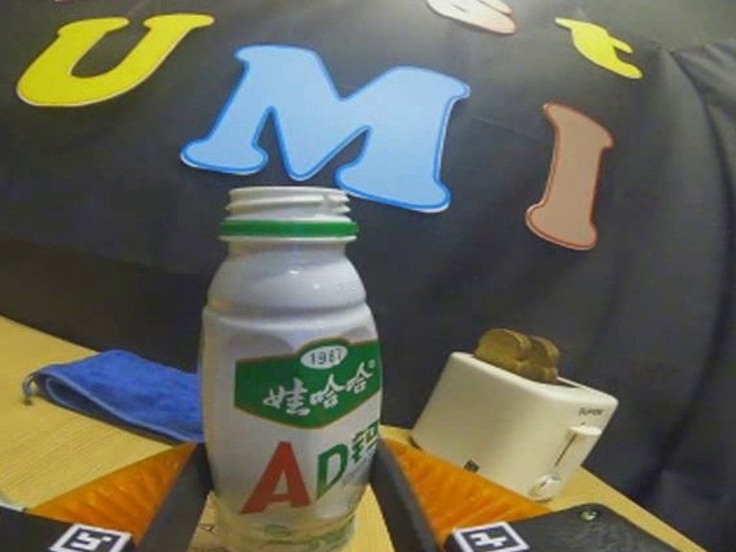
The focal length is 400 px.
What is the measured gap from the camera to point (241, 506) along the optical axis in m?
0.11

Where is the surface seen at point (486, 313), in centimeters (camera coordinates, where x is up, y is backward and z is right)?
(-5.7, -57.2, 18.1)

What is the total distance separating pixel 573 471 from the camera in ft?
1.13

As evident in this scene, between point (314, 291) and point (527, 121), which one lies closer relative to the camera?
point (314, 291)

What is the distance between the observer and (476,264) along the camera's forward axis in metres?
0.57

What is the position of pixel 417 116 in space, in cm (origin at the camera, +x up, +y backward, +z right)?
(27.4, -55.5, 9.1)

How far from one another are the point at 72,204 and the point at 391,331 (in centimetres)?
53.8

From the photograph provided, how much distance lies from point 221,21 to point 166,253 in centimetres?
47.4

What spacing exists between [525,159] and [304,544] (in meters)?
0.64

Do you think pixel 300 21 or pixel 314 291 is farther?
pixel 300 21

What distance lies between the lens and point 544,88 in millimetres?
594

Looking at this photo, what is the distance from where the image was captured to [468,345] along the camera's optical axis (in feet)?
1.87

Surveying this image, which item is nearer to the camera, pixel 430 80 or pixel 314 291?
pixel 314 291

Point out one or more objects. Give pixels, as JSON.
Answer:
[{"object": "water bottle", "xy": [289, 376]}, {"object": "white toaster", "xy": [511, 422]}]

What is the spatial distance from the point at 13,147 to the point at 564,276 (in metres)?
0.96

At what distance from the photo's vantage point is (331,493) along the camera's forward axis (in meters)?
0.11

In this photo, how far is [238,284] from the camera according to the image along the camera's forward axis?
3.98 inches

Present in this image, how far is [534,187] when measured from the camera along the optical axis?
58.1 centimetres
